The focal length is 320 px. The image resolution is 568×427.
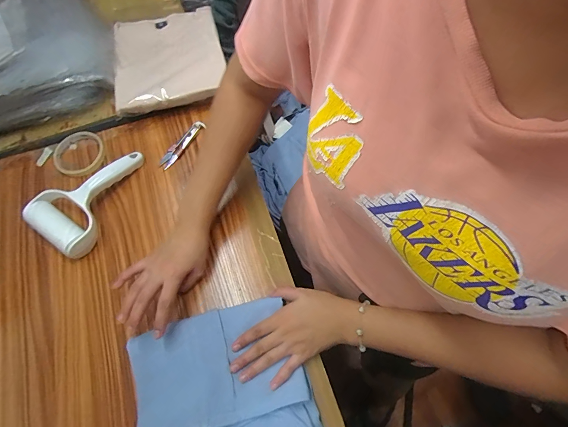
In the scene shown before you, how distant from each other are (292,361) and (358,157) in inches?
11.29

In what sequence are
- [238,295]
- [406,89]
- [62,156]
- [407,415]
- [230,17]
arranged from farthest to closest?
[407,415] → [230,17] → [62,156] → [238,295] → [406,89]

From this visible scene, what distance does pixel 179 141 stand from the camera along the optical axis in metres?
0.570

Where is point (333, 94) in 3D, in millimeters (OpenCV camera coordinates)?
(36, -86, 233)

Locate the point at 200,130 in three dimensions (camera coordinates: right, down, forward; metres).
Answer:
(-0.150, -0.149, 0.576)

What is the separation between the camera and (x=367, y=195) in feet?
0.793

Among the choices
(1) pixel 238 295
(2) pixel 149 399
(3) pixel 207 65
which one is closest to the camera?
(2) pixel 149 399

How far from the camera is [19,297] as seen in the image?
1.554ft

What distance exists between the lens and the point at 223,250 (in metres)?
0.494

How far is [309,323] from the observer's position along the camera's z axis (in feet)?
1.329

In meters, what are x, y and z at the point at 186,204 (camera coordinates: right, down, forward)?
(-0.138, -0.013, 0.455)

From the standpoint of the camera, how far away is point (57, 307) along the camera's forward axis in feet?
1.543

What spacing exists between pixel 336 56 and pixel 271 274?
1.057 feet

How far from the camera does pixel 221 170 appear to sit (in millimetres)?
446

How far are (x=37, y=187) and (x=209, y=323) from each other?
1.340 ft

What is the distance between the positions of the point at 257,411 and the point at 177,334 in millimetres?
139

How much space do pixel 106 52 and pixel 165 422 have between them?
632 mm

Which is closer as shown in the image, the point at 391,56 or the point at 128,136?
the point at 391,56

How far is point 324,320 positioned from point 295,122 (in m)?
0.697

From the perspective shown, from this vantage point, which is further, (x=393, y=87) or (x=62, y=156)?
(x=62, y=156)

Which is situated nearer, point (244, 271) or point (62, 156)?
point (244, 271)

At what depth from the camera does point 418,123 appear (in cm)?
19.6

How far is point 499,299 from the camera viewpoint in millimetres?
193
